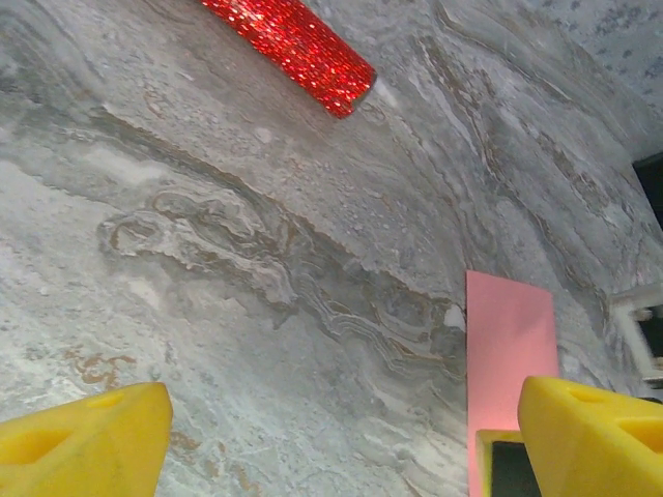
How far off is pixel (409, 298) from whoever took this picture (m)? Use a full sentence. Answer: Looking through the camera, pixel (409, 298) is about 0.273 meters away.
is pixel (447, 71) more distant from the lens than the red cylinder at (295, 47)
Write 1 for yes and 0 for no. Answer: 1
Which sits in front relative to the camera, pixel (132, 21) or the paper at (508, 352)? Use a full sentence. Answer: From the camera's viewpoint, the closer of pixel (132, 21) and the paper at (508, 352) is pixel (132, 21).
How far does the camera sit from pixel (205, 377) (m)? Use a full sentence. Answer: Seen from the camera, pixel (205, 377) lies at a depth of 0.197 meters.
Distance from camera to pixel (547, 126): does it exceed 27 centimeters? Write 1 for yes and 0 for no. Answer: 1
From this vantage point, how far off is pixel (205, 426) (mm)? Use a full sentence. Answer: The camera is separated from pixel (205, 426) by 192 millimeters.
